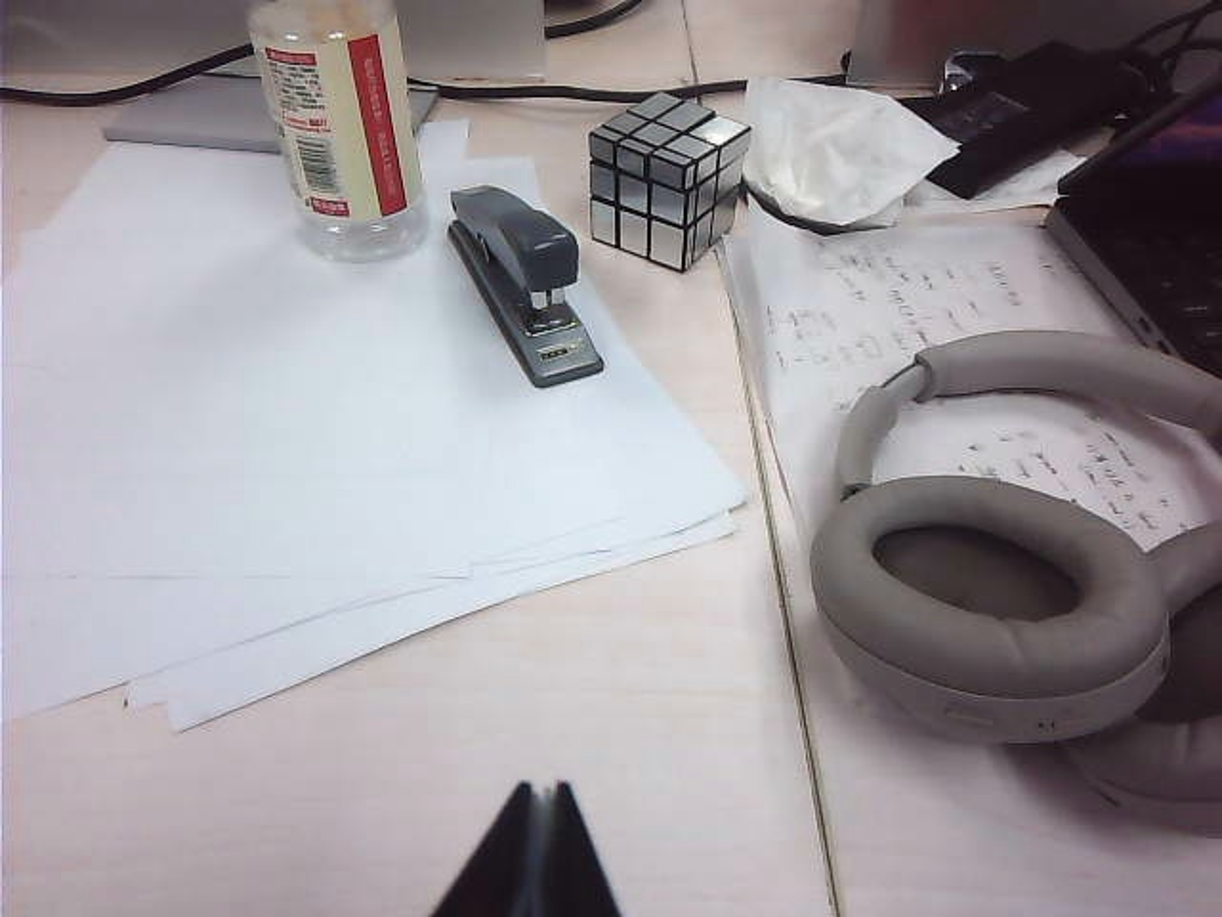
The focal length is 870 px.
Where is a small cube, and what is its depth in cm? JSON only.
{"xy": [669, 153], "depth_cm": 40.8}
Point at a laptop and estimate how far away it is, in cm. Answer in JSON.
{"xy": [1135, 220], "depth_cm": 44.4}
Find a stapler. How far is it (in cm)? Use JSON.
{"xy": [520, 256], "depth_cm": 35.8}
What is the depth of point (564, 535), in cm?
32.1
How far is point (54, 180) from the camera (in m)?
0.489
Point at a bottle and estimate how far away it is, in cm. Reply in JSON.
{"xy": [329, 56], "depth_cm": 36.7}
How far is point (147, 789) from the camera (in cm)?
25.3
